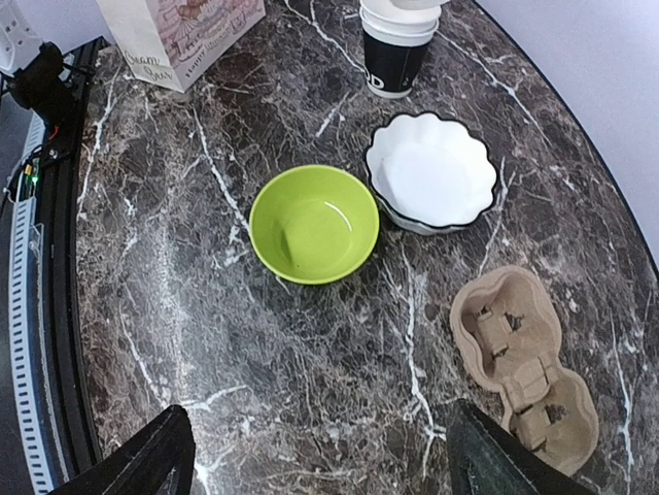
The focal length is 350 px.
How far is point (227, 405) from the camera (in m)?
0.30
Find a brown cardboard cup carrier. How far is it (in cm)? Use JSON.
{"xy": [505, 319], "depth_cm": 31.3}
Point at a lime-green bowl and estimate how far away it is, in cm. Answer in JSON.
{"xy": [314, 221], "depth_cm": 34.7}
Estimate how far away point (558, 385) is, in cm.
26.4
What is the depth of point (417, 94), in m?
0.42
